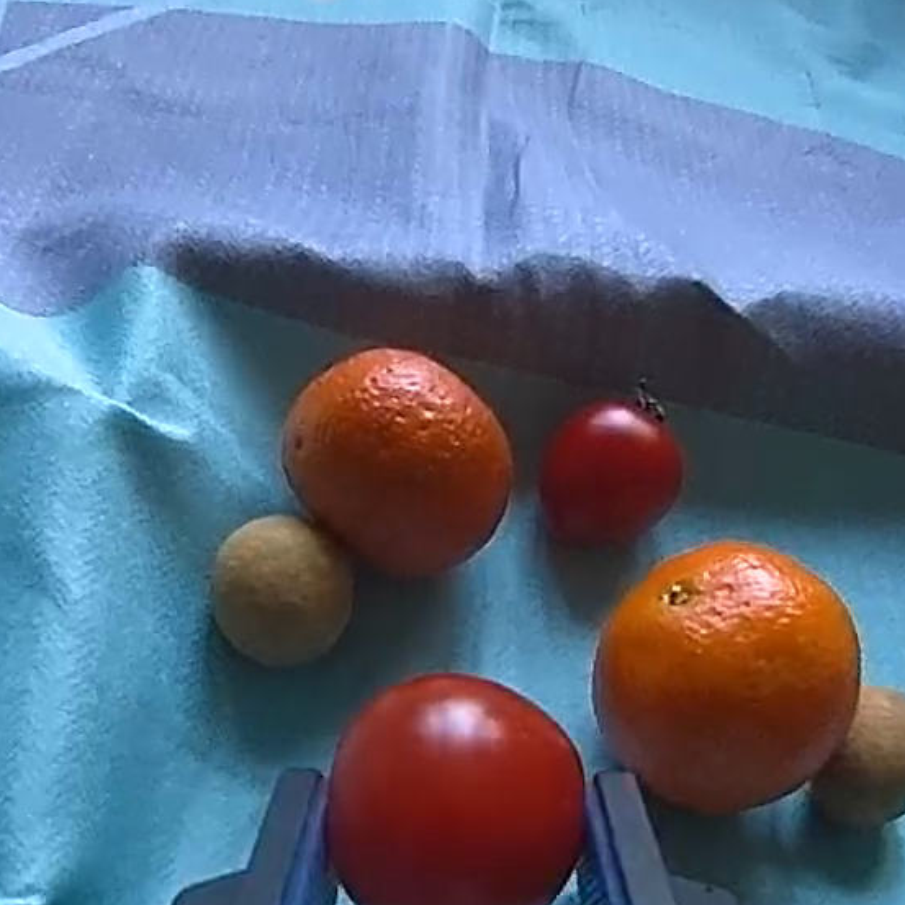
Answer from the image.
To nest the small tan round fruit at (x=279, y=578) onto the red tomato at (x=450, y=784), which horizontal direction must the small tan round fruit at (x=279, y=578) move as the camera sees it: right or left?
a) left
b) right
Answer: b
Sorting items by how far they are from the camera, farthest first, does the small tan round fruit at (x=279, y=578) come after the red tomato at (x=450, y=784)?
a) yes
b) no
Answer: b
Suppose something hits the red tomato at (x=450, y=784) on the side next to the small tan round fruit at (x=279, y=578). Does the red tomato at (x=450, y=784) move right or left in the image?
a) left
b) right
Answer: b
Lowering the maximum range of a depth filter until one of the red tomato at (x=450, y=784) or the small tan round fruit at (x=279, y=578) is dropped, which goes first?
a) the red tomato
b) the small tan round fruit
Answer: b
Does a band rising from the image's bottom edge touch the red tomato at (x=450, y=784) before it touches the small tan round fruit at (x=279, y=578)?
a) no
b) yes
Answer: b
